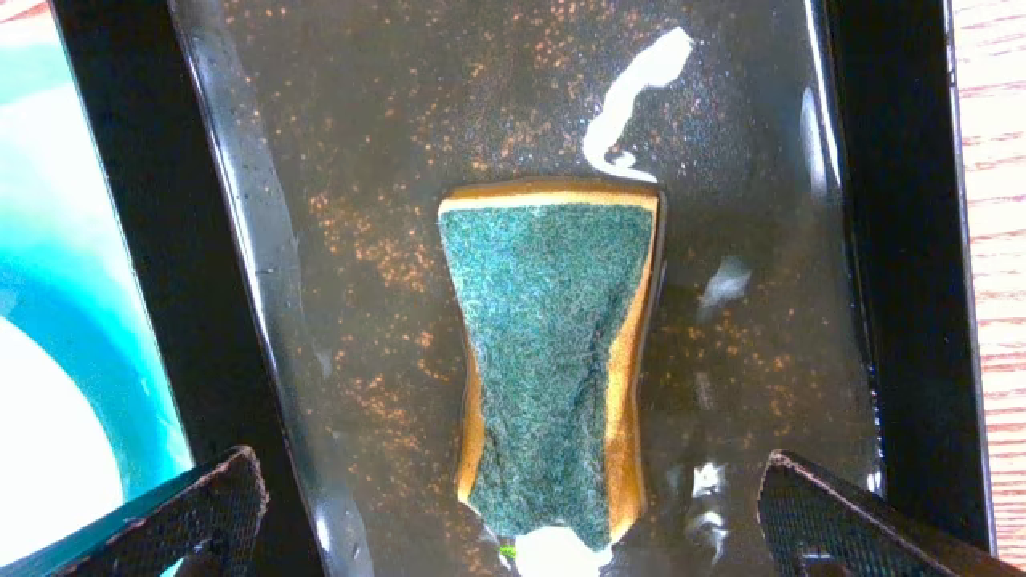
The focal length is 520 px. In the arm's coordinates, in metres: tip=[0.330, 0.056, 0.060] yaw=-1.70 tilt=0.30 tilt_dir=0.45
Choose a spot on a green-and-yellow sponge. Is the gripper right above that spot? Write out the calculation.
Green-and-yellow sponge: at (552, 369)
Spot straight below the gripper: (532, 402)
Error right in the picture ≈ 0.004 m
Error up in the picture ≈ 0.009 m
Picture right, in the arm's axes = (cos(yaw), sin(yaw)) = (cos(-1.70), sin(-1.70)) = (-0.129, -0.992)
Picture up, in the arm's axes = (-sin(yaw), cos(yaw)) = (0.992, -0.129)
Move = error right · picture right + error up · picture up = 0.004 · (-0.129, -0.992) + 0.009 · (0.992, -0.129) = (0.008, -0.005) m
New position = tip + move = (0.330, 0.056) + (0.008, -0.005) = (0.338, 0.051) m
Length of the move = √(0.008² + (-0.005)²) = 0.009 m
Lined up (within 0.02 m)? 0.009 < 0.02, so yes
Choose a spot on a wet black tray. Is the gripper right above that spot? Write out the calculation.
Wet black tray: at (321, 161)
Spot straight below the gripper: (532, 402)
Error right in the picture ≈ -0.069 m
Error up in the picture ≈ 0.061 m
Picture right, in the arm's axes = (cos(yaw), sin(yaw)) = (cos(-1.70), sin(-1.70)) = (-0.129, -0.992)
Picture up, in the arm's axes = (-sin(yaw), cos(yaw)) = (0.992, -0.129)
Move = error right · picture right + error up · picture up = -0.069 · (-0.129, -0.992) + 0.061 · (0.992, -0.129) = (0.069, 0.061) m
New position = tip + move = (0.330, 0.056) + (0.069, 0.061) = (0.399, 0.117) m
Length of the move = √(0.069² + 0.061²) = 0.092 m
Lined up (within 0.02 m)? 0.092 ≥ 0.02, so no
